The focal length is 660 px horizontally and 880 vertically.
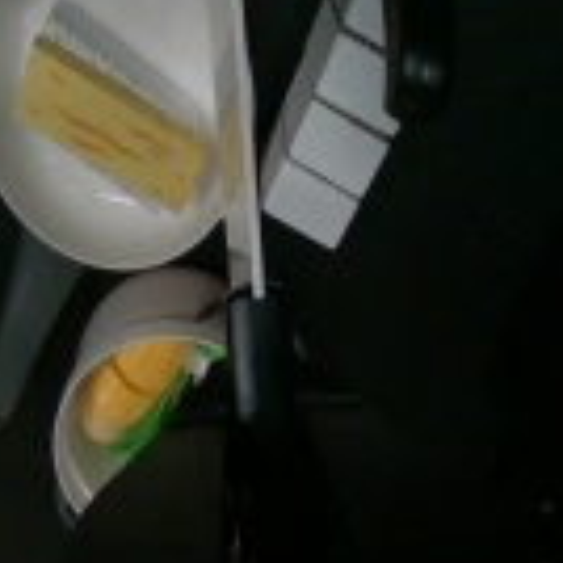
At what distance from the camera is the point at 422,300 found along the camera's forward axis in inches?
13.69

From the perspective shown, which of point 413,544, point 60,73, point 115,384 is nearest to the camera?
point 413,544

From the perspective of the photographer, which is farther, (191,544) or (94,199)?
(94,199)

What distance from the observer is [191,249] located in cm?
32.1

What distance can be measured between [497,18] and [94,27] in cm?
16.9

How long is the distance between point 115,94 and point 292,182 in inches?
2.96

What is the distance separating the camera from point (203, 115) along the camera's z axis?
0.29 meters

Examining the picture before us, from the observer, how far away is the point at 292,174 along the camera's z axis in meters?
0.27

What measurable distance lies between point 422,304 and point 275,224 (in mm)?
85

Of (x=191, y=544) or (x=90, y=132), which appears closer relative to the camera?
(x=191, y=544)

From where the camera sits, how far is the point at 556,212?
0.33 m

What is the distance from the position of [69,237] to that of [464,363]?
215 millimetres

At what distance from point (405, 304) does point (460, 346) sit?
3.9 cm

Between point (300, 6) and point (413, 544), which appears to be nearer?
point (413, 544)

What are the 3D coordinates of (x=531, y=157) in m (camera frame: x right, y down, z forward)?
(0.115, -0.043, 0.316)

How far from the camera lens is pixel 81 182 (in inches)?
11.61

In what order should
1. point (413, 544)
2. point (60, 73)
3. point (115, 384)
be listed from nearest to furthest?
point (413, 544), point (60, 73), point (115, 384)

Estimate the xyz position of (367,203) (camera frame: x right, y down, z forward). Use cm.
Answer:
(4.1, -2.8, 32.1)

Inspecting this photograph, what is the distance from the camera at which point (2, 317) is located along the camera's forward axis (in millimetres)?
298

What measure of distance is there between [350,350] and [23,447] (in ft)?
0.63

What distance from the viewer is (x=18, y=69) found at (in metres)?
0.27

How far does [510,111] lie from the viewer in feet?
1.00

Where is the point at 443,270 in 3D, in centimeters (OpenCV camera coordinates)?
(8.1, -0.4, 34.0)
